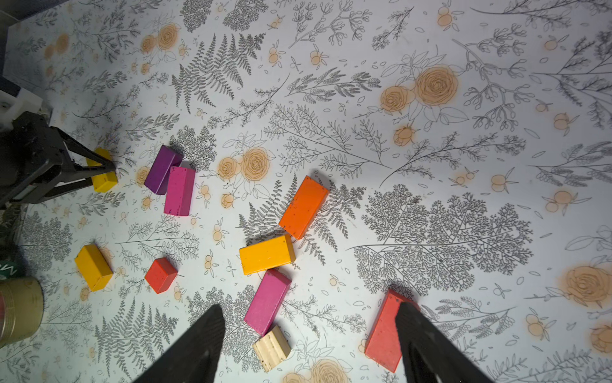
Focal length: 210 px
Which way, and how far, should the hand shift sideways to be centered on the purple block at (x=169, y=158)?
left by 19.3 centimetres
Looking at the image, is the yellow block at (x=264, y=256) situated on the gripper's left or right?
left
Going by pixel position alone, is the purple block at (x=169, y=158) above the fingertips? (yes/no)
yes
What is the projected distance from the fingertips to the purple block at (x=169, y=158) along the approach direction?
~21.6 centimetres
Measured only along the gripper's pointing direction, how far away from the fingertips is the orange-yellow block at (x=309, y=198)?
~14.2 centimetres
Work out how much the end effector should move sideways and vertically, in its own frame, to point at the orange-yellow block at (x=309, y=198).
left by 0.1 centimetres; down by 2.1 centimetres
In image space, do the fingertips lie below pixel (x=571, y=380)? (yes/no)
no
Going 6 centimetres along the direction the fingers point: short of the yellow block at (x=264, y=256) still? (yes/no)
yes
